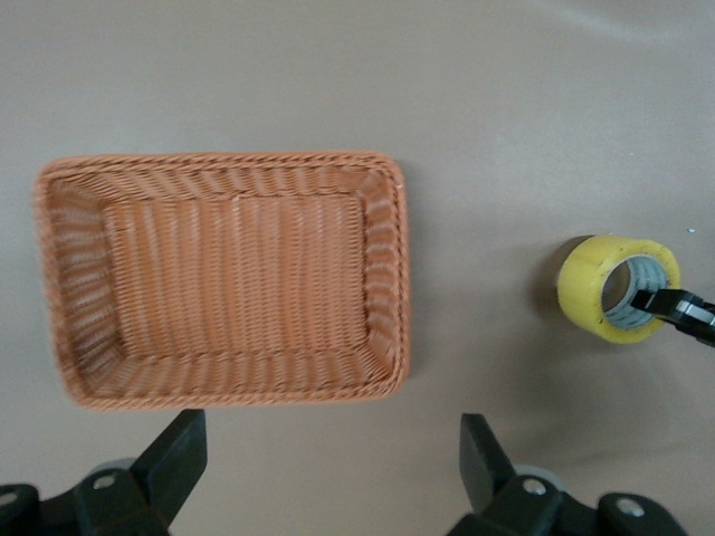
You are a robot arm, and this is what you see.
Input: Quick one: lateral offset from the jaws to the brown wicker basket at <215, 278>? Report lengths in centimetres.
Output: 14.9 centimetres left.
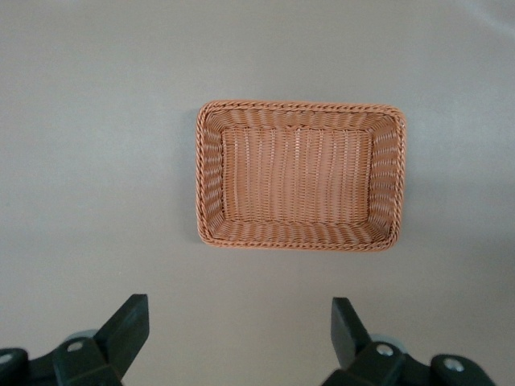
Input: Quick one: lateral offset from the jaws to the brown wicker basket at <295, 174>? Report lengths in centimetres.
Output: 7.5 centimetres right.
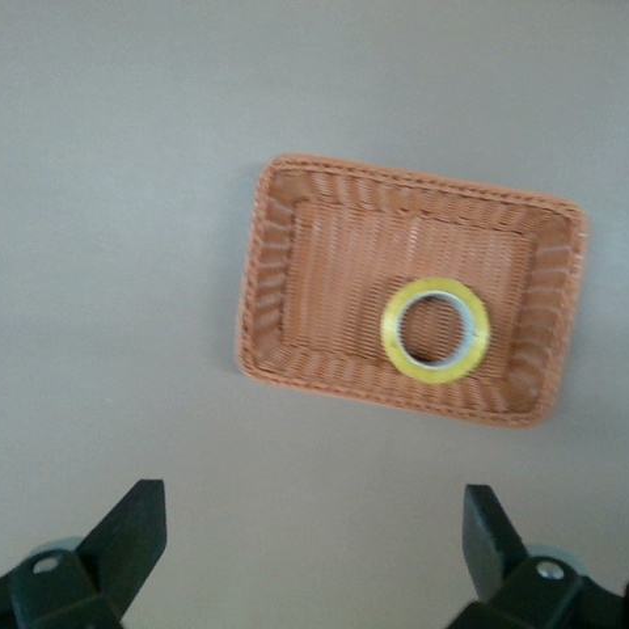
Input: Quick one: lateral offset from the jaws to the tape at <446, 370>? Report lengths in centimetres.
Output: 11.6 centimetres right.
